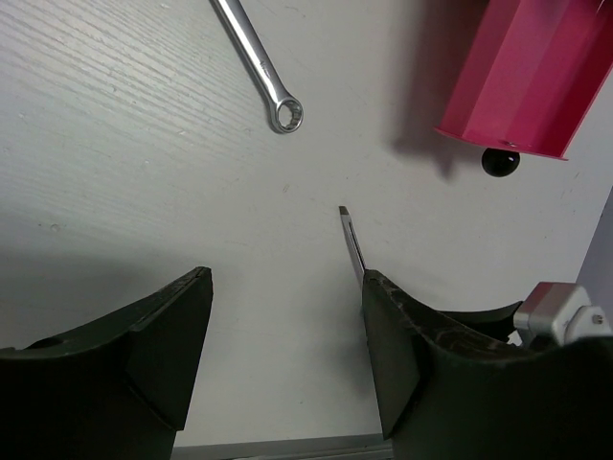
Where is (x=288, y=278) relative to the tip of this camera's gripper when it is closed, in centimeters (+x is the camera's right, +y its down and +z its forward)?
(-0.3, 1.8, 14.2)

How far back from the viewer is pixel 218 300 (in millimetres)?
260

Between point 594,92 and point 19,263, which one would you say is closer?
point 19,263

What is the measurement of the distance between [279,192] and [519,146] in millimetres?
250

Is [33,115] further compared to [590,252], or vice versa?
[590,252]

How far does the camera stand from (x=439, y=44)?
0.327 m

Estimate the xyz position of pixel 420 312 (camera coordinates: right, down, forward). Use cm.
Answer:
(3.1, 2.0, 9.6)

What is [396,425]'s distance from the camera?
0.094 metres

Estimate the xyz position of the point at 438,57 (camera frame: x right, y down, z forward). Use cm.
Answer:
(12.3, -15.6, 33.0)

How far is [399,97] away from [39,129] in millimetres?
258

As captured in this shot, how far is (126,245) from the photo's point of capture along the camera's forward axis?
0.714 ft

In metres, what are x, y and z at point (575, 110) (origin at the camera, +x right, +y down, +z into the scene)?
(0.260, -0.116, 0.350)

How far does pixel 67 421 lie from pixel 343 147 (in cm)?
26.1

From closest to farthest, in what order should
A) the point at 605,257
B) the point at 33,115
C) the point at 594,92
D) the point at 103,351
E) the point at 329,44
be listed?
the point at 103,351 → the point at 33,115 → the point at 329,44 → the point at 594,92 → the point at 605,257

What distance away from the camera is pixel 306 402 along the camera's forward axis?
33.4cm

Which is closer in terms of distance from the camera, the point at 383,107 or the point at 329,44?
the point at 329,44

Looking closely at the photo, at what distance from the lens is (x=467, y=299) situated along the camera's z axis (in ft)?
1.496

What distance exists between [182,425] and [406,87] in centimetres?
30.0

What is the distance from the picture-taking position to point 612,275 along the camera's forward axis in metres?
0.674

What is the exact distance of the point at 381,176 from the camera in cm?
32.4

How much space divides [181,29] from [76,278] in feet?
0.493

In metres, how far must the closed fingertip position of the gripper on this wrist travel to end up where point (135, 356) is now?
0.074

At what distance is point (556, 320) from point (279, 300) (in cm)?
17.9

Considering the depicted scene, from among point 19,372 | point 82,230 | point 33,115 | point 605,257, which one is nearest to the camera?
point 19,372

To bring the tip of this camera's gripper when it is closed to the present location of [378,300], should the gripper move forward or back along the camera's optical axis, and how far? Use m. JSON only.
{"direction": "back", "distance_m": 0.036}

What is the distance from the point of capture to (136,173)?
212mm

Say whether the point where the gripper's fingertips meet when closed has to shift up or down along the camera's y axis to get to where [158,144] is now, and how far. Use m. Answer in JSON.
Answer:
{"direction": "up", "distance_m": 0.068}
